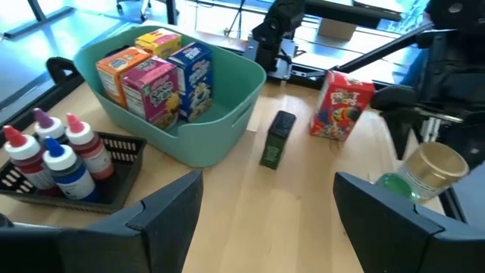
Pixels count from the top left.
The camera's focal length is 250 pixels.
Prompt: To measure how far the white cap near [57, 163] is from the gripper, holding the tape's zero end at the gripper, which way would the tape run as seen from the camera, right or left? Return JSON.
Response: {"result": "left"}

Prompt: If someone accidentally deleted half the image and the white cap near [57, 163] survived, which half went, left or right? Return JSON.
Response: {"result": "right"}

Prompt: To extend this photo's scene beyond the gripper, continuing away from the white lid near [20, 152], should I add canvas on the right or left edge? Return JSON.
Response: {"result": "right"}

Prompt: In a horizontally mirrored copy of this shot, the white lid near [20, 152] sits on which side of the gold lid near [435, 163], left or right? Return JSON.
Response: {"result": "right"}

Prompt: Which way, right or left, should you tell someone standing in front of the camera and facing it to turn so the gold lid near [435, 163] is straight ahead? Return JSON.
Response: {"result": "left"}

